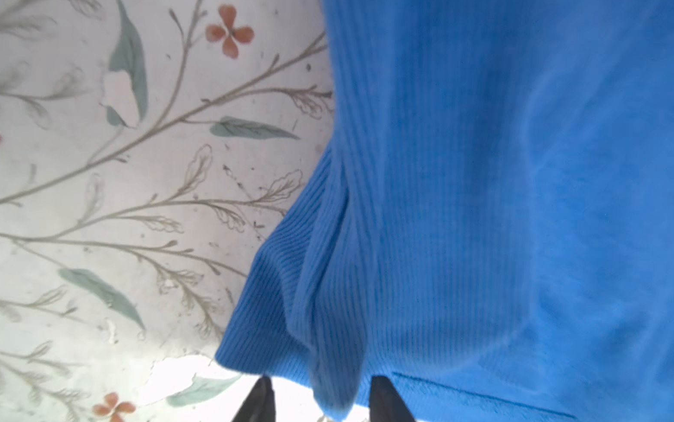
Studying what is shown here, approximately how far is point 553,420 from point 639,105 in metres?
0.12

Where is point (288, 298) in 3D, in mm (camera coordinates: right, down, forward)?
(-17, 28, 97)

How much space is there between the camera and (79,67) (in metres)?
0.09

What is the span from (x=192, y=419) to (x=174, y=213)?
81mm

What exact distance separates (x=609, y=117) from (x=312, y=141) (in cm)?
9.3

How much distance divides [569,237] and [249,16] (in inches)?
5.05

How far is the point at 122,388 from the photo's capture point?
0.11 m

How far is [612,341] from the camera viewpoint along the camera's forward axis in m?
0.11

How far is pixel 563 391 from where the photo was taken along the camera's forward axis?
120mm

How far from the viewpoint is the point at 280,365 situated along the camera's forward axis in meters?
0.11

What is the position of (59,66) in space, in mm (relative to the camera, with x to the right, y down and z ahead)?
(-90, -44, 93)

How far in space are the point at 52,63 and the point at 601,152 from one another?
0.18 m

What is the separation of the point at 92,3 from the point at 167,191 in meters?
0.06

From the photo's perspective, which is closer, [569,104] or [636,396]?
[569,104]

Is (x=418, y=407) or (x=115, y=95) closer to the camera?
(x=115, y=95)

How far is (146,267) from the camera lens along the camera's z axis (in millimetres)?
105

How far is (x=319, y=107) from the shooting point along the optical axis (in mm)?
104

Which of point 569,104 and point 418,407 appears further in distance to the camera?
point 418,407

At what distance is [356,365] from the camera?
93 millimetres

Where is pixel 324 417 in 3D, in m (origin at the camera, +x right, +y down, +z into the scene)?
(-0.006, 0.084, 0.121)

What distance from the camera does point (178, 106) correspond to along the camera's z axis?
0.325 ft
